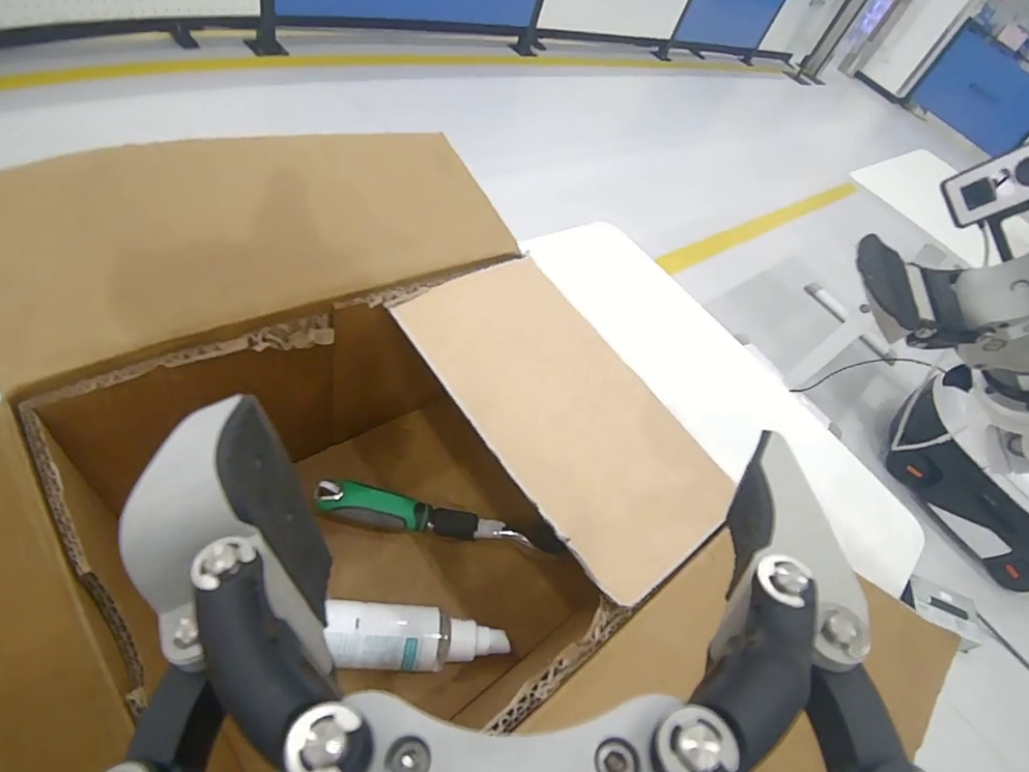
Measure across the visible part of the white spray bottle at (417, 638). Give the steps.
Real size ≈ 3.9 cm
Opposite edges: (415, 671), (420, 606)
Apparent size = √((420 − 415)² + (671 − 606)²) = 65 px
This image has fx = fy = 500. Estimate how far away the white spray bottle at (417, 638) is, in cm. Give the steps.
Depth = focal length × real size ÷ apparent size = 500 × 3.9 ÷ 65 = 30.0 cm
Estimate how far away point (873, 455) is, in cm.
166.2
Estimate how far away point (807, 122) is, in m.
3.777
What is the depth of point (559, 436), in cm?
28.8
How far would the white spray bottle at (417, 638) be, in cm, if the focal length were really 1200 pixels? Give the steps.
Depth = focal length × real size ÷ apparent size = 1200 × 3.9 ÷ 65 = 72.0 cm
